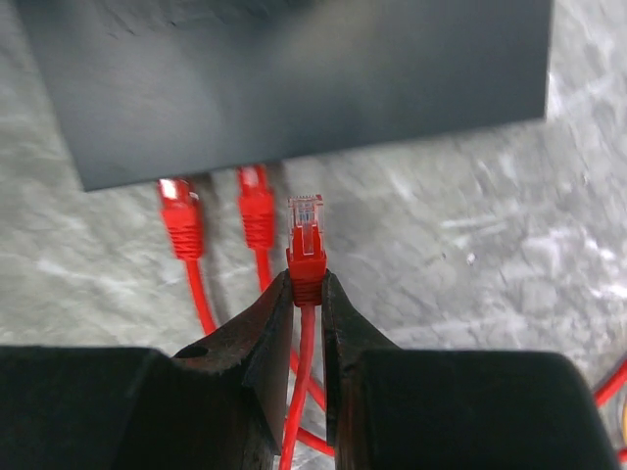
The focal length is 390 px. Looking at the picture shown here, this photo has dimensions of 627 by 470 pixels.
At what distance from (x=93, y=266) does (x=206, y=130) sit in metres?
0.088

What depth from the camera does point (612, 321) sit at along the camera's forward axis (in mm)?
194

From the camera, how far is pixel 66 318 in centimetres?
17.4

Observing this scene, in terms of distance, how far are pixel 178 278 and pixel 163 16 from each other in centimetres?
10.3

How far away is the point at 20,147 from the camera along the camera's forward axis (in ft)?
0.478

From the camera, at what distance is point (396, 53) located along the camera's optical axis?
0.119 metres

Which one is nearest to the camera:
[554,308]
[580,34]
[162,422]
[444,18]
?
[162,422]

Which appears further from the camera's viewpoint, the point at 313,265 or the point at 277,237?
the point at 277,237

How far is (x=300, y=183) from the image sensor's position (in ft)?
0.517

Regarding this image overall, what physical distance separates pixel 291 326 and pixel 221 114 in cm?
7.2

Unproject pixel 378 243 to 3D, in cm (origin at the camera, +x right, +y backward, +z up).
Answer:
(2.5, -17.0, -0.5)

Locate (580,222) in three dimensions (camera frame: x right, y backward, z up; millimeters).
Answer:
(117, -173, 5)

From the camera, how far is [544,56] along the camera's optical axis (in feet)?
0.400

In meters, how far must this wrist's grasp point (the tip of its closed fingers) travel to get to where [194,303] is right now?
0.050

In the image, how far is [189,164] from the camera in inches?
5.03

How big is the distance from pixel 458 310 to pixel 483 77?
4.26 inches

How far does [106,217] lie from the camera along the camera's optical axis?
158 mm

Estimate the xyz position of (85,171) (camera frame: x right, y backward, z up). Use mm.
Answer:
(-78, -127, 20)

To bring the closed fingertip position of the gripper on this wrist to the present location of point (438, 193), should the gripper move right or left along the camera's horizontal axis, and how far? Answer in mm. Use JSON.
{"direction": "right", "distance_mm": 55}

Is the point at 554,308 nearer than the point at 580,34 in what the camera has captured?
No

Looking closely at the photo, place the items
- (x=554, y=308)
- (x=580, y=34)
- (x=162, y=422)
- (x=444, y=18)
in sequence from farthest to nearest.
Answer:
1. (x=554, y=308)
2. (x=580, y=34)
3. (x=444, y=18)
4. (x=162, y=422)

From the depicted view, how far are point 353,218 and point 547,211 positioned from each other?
8.7 cm

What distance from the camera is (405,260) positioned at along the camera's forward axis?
174mm

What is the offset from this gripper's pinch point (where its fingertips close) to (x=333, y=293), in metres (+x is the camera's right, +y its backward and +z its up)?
(0.009, 0.032, 0.000)

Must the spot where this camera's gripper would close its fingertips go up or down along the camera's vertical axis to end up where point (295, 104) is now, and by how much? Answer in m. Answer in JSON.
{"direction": "up", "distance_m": 0.060}

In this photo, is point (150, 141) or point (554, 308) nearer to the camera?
point (150, 141)
